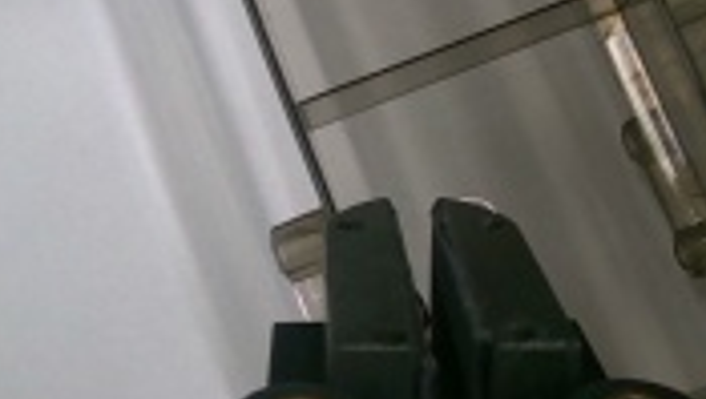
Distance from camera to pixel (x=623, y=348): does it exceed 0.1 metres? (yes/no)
yes
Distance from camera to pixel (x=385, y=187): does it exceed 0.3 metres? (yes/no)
no
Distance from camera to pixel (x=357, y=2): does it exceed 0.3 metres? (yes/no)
no
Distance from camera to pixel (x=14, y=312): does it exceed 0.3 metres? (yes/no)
no
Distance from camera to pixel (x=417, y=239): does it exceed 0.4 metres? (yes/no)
no
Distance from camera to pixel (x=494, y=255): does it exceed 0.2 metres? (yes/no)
no
